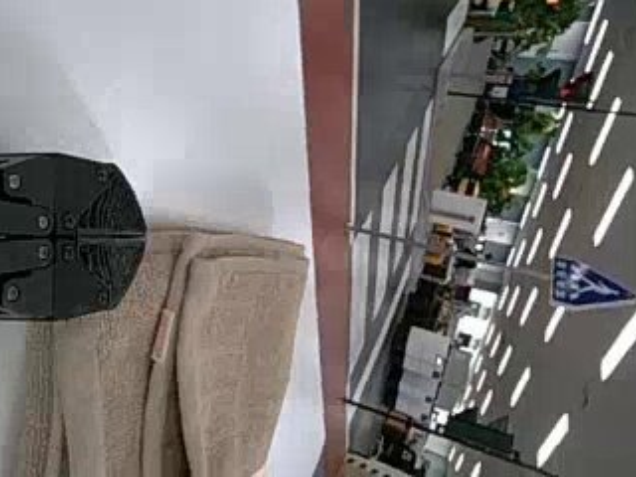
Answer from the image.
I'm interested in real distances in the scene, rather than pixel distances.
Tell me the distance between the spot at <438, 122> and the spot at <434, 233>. About 2.57 metres.
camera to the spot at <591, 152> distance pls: About 8.55 metres.
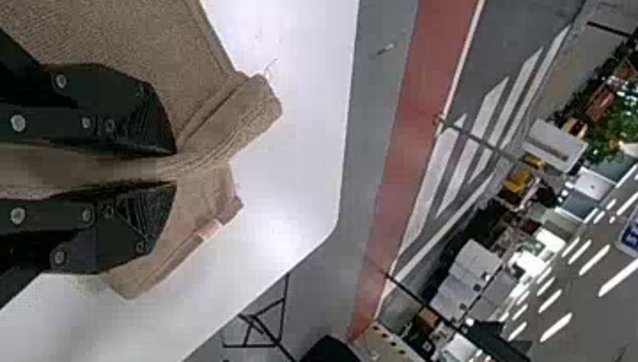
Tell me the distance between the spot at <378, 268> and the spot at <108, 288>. About 4.82 metres.
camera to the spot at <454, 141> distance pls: About 4.27 metres.
